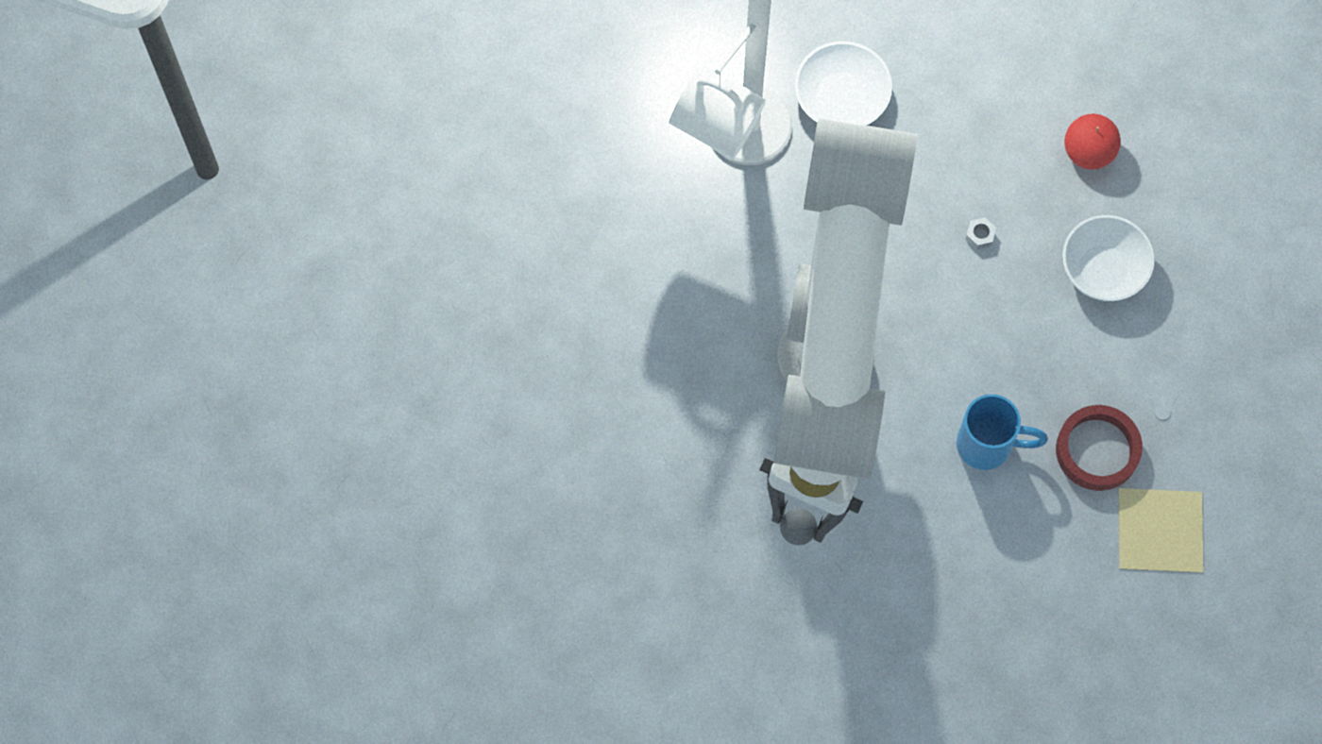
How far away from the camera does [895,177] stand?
8.323 feet

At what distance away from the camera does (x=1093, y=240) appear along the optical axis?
3.286m

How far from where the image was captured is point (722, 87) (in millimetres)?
3032

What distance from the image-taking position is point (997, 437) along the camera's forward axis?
10.535 ft

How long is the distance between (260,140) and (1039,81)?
0.963 meters

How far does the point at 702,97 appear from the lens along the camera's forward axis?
306.7cm

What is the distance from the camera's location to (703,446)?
3.211m

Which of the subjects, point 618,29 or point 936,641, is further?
point 618,29

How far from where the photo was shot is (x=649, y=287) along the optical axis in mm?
3275

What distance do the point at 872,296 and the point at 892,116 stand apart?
807 millimetres

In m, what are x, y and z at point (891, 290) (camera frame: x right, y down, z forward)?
(0.278, -0.098, 3.275)

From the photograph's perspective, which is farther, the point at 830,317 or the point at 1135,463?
the point at 1135,463

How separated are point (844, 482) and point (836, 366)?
0.201m

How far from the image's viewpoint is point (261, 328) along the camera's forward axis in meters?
3.257

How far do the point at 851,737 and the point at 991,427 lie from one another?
1.343ft

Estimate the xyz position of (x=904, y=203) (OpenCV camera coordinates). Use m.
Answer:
(0.228, -0.158, 2.544)

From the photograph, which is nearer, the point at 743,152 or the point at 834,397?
the point at 834,397
